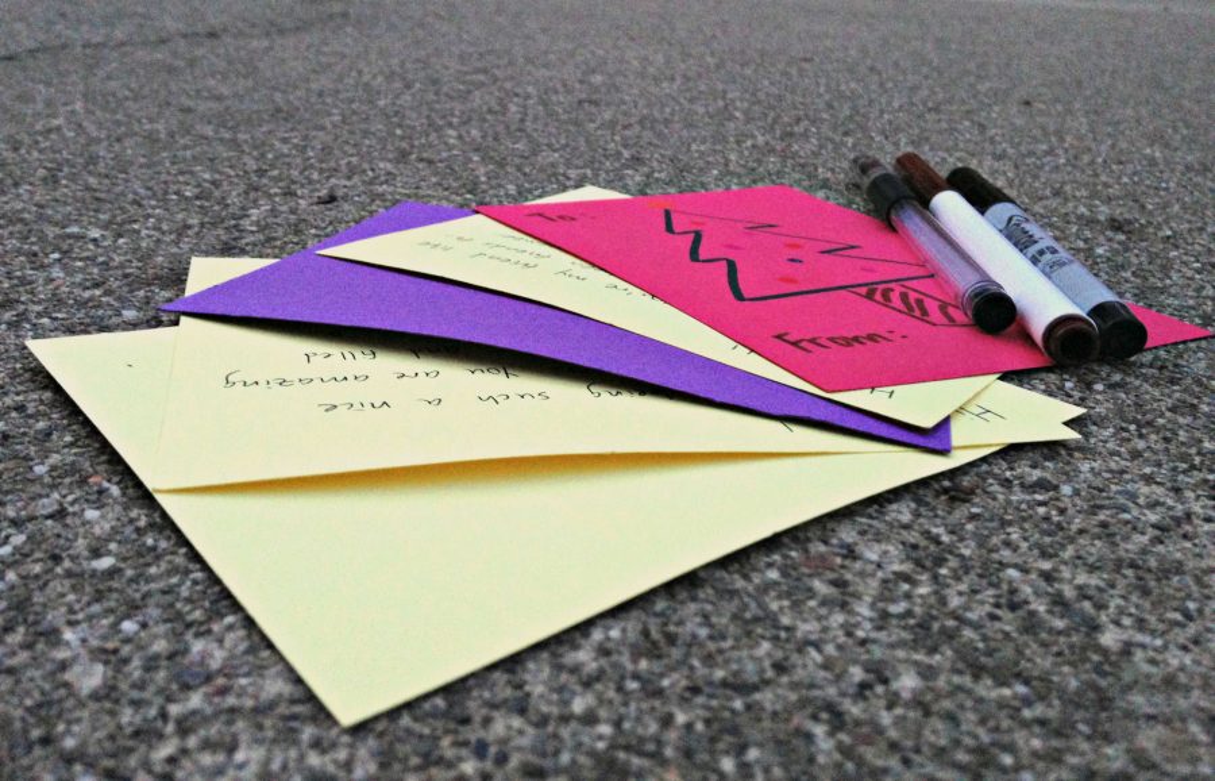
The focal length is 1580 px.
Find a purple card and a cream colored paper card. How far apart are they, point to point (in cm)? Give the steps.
Purple card: at (508, 326), depth ≈ 28.7 cm
Cream colored paper card: at (455, 538), depth ≈ 23.4 cm
Difference across the image ≈ 3.4 cm
Depth difference = 28.7 - 23.4 = 5.3 cm
Distance = √(difference across the image² + depth difference²) = √(3.4² + 5.3²) = 6.3 cm
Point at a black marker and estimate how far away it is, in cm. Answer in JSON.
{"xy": [1056, 265], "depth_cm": 31.6}
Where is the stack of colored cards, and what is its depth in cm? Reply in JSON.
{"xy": [540, 415], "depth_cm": 26.1}
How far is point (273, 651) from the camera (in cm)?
21.8
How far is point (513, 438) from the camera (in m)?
0.25
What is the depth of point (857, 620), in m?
0.23
